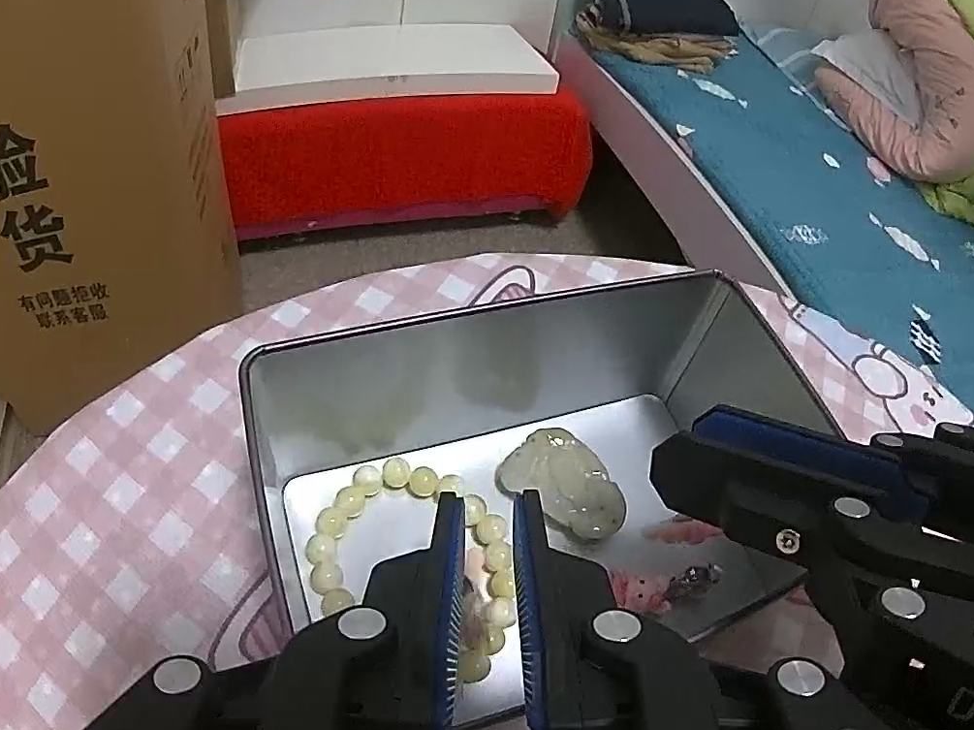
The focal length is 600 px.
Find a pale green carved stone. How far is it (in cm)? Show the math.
Location: (563, 482)
Endpoints: (516, 448), (622, 524)
Size in pixels = √((622 − 516)² + (524 − 448)²) = 130 px
Actual size ≈ 4.3 cm
Distance from the camera = focal length × actual size ÷ size in pixels = 600 × 4.3 ÷ 130 = 19.8 cm
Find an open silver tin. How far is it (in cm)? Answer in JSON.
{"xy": [461, 369], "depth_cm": 16.9}
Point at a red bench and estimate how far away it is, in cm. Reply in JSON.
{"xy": [403, 156], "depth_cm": 113.0}
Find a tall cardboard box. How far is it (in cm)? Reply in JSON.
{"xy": [45, 146], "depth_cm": 52.6}
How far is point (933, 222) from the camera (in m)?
1.000
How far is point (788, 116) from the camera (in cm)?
114.1
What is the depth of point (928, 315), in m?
0.784
